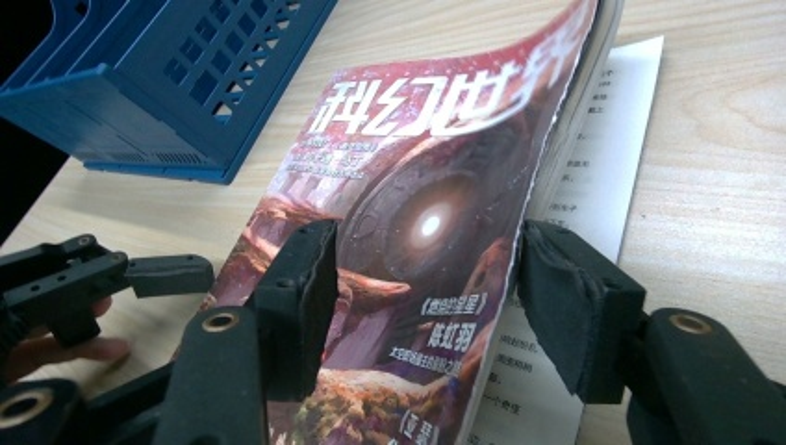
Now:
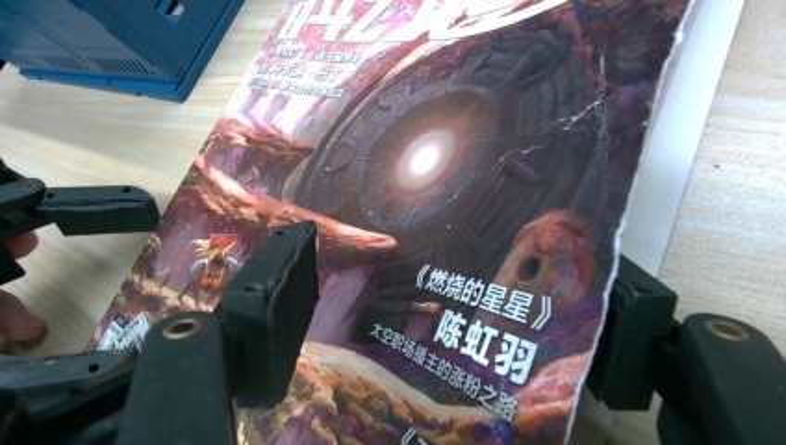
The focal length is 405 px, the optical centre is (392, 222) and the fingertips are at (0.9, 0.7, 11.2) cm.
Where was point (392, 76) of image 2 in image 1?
[403, 163]
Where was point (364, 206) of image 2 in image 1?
[387, 264]
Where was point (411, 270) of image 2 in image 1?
[419, 304]
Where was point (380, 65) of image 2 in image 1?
[393, 154]
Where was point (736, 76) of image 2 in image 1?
[652, 152]
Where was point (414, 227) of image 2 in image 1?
[422, 274]
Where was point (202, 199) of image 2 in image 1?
[251, 263]
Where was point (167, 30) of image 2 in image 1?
[220, 129]
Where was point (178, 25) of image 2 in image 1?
[228, 124]
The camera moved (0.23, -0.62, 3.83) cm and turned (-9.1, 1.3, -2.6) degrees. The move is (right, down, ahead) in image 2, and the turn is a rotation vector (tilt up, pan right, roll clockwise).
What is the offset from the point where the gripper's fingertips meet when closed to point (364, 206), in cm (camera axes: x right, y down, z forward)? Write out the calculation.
In image 1: (387, 264)
Lens distortion: small
Corrected for the turn = (387, 264) rotated by (9.1, -1.3, 2.6) degrees = (377, 199)
Shift in x = 377 - 364 = 13 px
Pixels from centre = 377 - 392 = -15 px
Depth = (focal length * move right - pixels from centre * move ahead) / shift = (405 * 0.23 - (-15) * 3.83) / 13 = (93.15 - (-57.45)) / 13 = 150.6 / 13 = 11.6 cm
Right of the camera = (x - centre x) * depth / focal length = (364 - 392) * 11.6 / 405 = -0.8 cm
Down from the camera = (y - centre y) * depth / focal length = (206 - 222) * 11.6 / 405 = -0.5 cm
Offset = (right, down, depth) - fingertips = (-0.8, -0.5, 11.6) - (0.9, 0.7, 11.2) = (-1.7, -1.2, 0.4) cm
If I closed now, would that point be between the fingertips? maybe
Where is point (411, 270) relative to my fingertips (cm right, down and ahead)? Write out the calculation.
In image 1: (419, 304)
Lens distortion: small
Corrected for the turn = (419, 304) rotated by (9.1, -1.3, 2.6) degrees = (407, 239)
Shift in y = 239 - 270 = -31 px
Pixels from centre = 239 - 222 = 17 px
Depth = (focal length * move down - pixels from centre * move ahead) / shift = (405 * (-0.62) - 17 * 3.83) / (-31) = (-251.1 - 65.11) / (-31) = -316.21 / (-31) = 10.2 cm
Right of the camera = (x - centre x) * depth / focal length = (411 - 392) * 10.2 / 405 = 0.5 cm
Down from the camera = (y - centre y) * depth / focal length = (270 - 222) * 10.2 / 405 = 1.2 cm
Offset = (right, down, depth) - fingertips = (0.5, 1.2, 10.2) - (0.9, 0.7, 11.2) = (-0.4, 0.5, -1.0) cm
If I closed now, would that point be between the fingertips? yes
